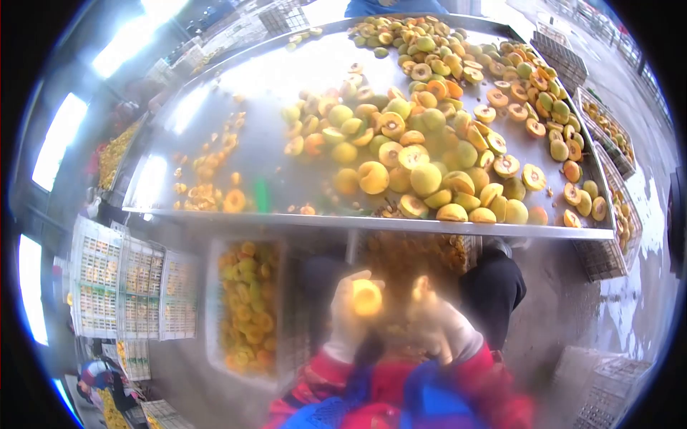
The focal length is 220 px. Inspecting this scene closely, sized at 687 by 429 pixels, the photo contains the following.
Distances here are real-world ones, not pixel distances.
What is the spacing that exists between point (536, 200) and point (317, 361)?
1.861 feet

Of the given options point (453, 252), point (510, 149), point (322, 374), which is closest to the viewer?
point (322, 374)

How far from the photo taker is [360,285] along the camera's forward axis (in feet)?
1.21

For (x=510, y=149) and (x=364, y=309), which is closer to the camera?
(x=364, y=309)

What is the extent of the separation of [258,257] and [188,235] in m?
1.05

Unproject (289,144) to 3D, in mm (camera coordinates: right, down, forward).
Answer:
(-163, -206, 547)

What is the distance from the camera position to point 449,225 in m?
0.37

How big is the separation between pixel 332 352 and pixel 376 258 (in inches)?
16.24

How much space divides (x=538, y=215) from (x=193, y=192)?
1042mm

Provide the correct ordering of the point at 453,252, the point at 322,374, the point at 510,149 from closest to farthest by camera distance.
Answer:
the point at 322,374 → the point at 510,149 → the point at 453,252

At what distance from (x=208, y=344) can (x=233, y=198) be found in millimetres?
589

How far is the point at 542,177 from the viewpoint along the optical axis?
348 mm

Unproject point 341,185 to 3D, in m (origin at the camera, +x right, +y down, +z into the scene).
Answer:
(-0.019, -0.080, 0.485)

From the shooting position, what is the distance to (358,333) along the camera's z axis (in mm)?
334

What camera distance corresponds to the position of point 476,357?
0.24 metres

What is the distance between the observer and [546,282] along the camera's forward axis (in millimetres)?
596

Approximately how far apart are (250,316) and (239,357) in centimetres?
16.2

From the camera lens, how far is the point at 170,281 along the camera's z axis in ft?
2.71

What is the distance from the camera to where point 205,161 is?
688 millimetres

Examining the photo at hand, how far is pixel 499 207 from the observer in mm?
355

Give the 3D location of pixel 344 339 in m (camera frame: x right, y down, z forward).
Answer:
(-0.009, 0.192, 0.324)
